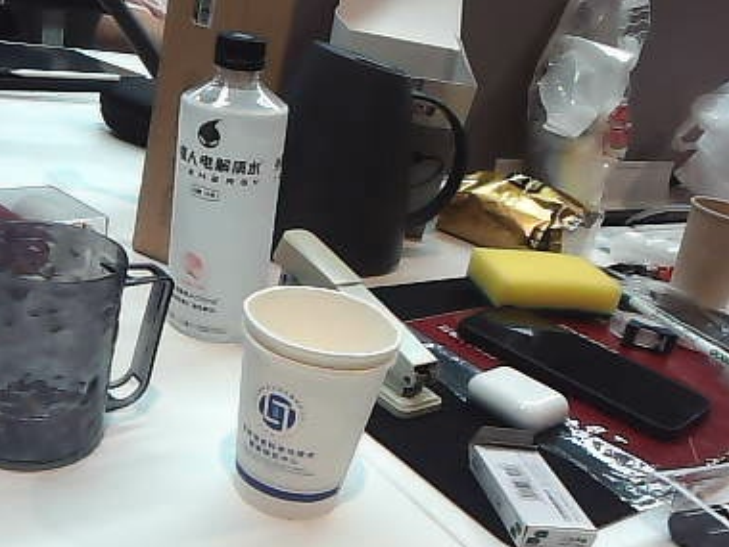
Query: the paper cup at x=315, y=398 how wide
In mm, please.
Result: Looks like 62mm.
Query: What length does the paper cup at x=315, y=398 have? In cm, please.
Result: Approximately 10.7cm.
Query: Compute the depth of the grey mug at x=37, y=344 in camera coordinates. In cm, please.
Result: Its depth is about 38.4cm.
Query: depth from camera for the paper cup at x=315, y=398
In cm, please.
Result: I'd estimate 38.5cm.
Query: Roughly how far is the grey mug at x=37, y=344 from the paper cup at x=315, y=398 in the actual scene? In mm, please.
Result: Roughly 125mm in a straight line.
